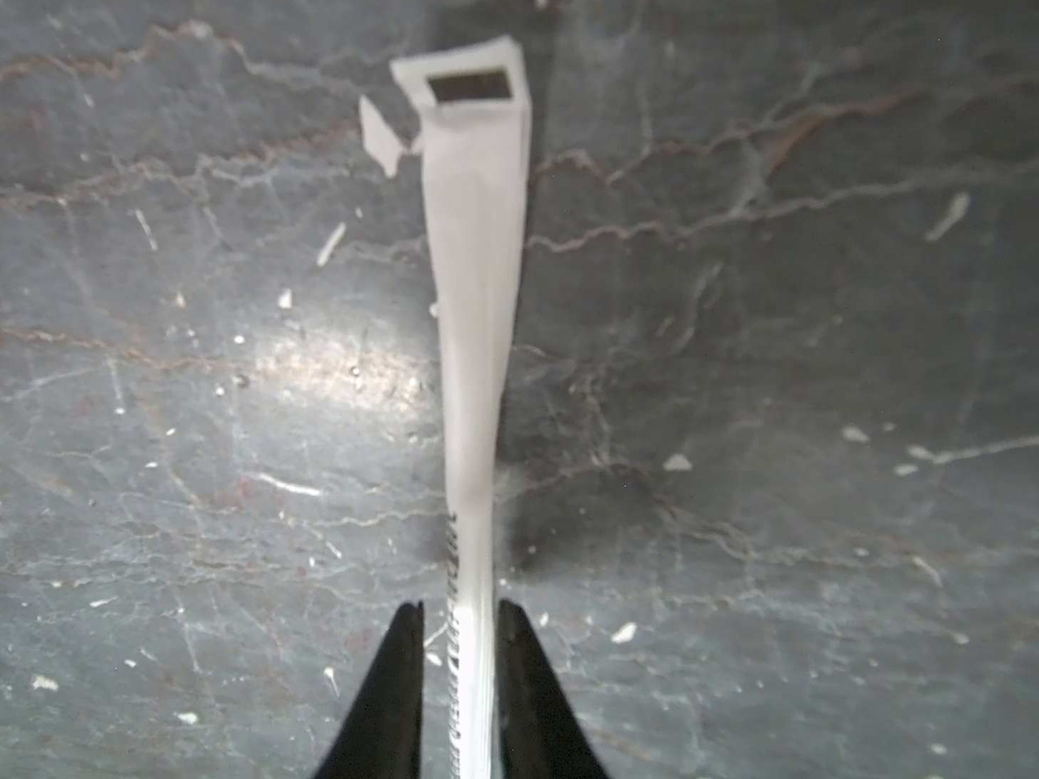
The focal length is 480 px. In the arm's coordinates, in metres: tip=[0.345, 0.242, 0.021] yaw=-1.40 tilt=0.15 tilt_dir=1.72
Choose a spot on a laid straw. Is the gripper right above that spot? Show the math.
Laid straw: at (477, 293)
Spot straight below the gripper: (473, 592)
Offset right in the image ≈ 0.001 m
Offset up in the image ≈ 0.062 m
Image right, in the arm's axes = (cos(yaw), sin(yaw)) = (cos(-1.40), sin(-1.40)) = (0.170, -0.985)
Image up, in the arm's axes = (-sin(yaw), cos(yaw)) = (0.985, 0.170)
Move = offset right * image right + offset up * image up = 0.001 * (0.170, -0.985) + 0.062 * (0.985, 0.170) = (0.061, 0.010) m
Target = tip + move = (0.345, 0.242) + (0.061, 0.010) = (0.406, 0.252) m
Distance to move = sqrt(0.061^2 + 0.010^2) = 0.062 m
Lined up (within 0.02 m)? 0.062 >= 0.02, so no
